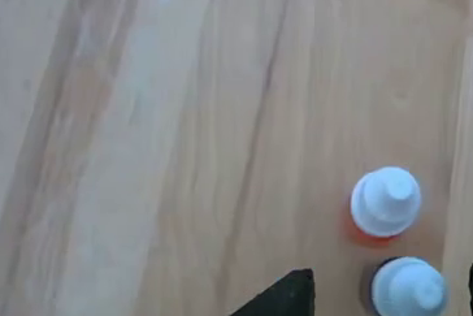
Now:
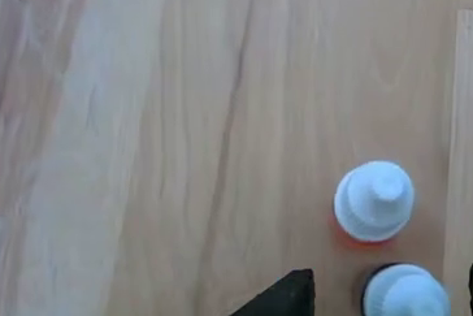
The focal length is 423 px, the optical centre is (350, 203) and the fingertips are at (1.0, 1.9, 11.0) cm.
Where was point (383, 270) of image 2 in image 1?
[390, 262]
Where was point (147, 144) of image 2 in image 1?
[183, 141]
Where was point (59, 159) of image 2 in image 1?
[106, 150]
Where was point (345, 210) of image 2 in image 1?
[360, 207]
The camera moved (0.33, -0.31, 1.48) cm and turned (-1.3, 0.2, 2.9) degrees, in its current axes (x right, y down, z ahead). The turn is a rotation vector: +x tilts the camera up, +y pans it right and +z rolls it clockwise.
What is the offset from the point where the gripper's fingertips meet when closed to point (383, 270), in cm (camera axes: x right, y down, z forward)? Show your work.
Same point in image 1: (390, 262)
Lens distortion: small
Without the rotation = (390, 262) rotated by (1.3, -0.2, -2.9) degrees = (391, 250)
Shift in y = 250 - 270 = -20 px
Pixels from centre = 250 - 203 = 47 px
Depth = (focal length × move down - pixels from centre × move ahead) / shift = (423 × (-0.31) - 47 × 1.48) / (-20) = (-131.13 - 69.56) / (-20) = -200.69 / (-20) = 10.0 cm
Right of the camera = (x - centre x) × depth / focal length = (383 - 350) × 10.0 / 423 = 0.8 cm
Down from the camera = (y - centre y) × depth / focal length = (270 - 203) × 10.0 / 423 = 1.6 cm
Offset = (right, down, depth) - fingertips = (0.8, 1.6, 10.0) - (1.0, 1.9, 11.0) = (-0.2, -0.3, -1.0) cm
Between the fingers? yes
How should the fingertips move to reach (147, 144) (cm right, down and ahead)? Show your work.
Same point in image 1: (183, 141)
Lens distortion: small
Without the rotation = (183, 141) rotated by (1.3, -0.2, -2.9) degrees = (178, 140)
Shift in x = 178 - 147 = 31 px
Pixels from centre = 178 - 350 = -172 px
Depth = (focal length × move right - pixels from centre × move ahead) / shift = (423 × 0.33 - (-172) × 1.48) / 31 = (139.59 - (-254.56)) / 31 = 394.15 / 31 = 12.7 cm
Right of the camera = (x - centre x) × depth / focal length = (147 - 350) × 12.7 / 423 = -6.1 cm
Down from the camera = (y - centre y) × depth / focal length = (144 - 203) × 12.7 / 423 = -1.8 cm
Offset = (right, down, depth) - fingertips = (-6.1, -1.8, 12.7) - (1.0, 1.9, 11.0) = (-7.1, -3.7, 1.7) cm
Between the fingers? no
